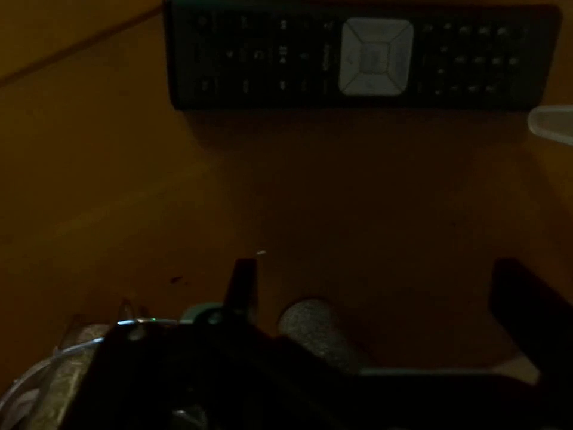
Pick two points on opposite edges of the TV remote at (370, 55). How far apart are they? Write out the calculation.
Real size ~ 19.9 cm
Edges: (166, 55), (553, 55)
Apparent size = 553 - 166 = 387 px
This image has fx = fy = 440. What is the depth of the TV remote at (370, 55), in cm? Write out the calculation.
Depth = focal length * real size / apparent size = 440 * 19.9 / 387 = 22.6 cm
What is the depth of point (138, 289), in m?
0.265
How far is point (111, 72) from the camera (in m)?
0.218
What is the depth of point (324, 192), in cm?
25.7
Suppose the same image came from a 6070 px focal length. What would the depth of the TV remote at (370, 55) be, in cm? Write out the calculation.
Depth = focal length * real size / apparent size = 6070 * 19.9 / 387 = 312.1 cm
